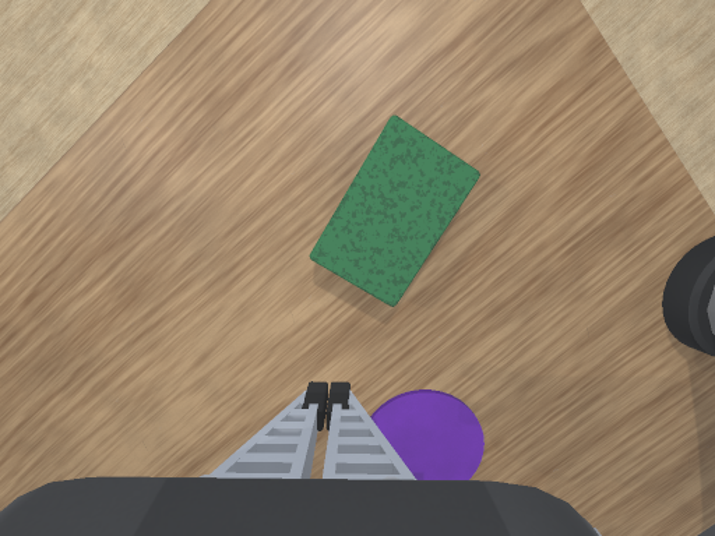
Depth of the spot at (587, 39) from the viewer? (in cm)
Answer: That's 18.5 cm.
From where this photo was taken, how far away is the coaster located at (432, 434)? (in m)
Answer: The camera is 0.227 m from the coaster located at (432, 434).
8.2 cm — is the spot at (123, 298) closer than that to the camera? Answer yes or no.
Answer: no
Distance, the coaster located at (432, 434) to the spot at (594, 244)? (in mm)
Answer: My estimate is 182 mm.
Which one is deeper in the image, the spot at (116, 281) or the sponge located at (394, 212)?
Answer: Looks like the spot at (116, 281).
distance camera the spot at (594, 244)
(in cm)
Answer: Close to 20.9 cm.
